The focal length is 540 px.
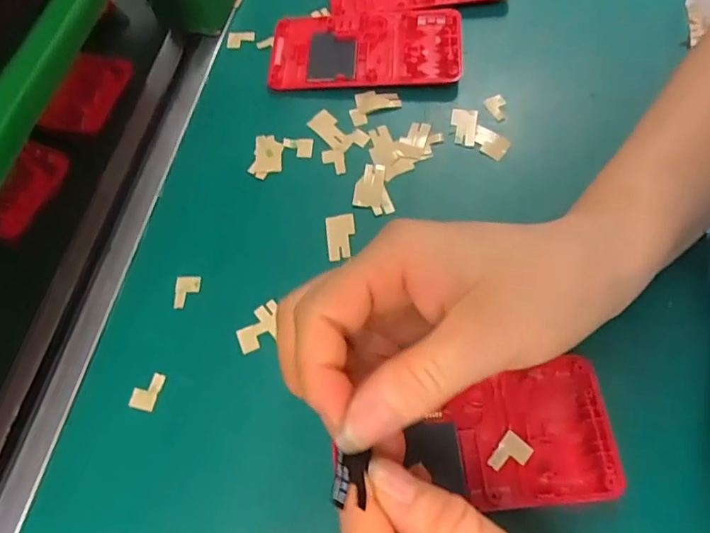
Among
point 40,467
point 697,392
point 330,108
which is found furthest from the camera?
point 330,108

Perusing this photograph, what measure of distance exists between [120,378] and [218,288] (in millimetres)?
66

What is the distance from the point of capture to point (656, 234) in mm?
193

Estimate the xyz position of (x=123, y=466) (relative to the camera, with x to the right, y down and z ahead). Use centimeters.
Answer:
(-10.9, 9.4, 25.7)

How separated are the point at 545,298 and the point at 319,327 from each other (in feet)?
0.236

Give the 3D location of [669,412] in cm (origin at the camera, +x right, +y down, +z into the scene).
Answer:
(16.9, 7.8, 29.2)

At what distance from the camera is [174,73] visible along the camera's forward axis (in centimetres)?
37.8

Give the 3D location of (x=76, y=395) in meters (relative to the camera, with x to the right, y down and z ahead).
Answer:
(-0.137, 0.063, 0.269)

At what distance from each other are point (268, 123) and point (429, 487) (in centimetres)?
24.5

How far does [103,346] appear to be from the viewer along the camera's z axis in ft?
0.916

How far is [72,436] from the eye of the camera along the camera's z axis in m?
0.261

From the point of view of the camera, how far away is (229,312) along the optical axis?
0.944 ft

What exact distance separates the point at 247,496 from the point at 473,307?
0.151 meters

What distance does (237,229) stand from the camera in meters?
0.306

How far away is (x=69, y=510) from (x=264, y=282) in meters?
0.139

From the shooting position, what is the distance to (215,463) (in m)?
0.257

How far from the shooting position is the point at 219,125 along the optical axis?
0.332 meters

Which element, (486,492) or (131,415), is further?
(131,415)

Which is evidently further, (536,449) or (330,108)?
(330,108)

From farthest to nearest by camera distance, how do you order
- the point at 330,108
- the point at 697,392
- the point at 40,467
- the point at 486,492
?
the point at 330,108, the point at 697,392, the point at 40,467, the point at 486,492

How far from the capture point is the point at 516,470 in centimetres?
23.7

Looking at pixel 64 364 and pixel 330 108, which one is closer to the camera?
pixel 64 364

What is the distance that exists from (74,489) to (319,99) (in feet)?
0.828
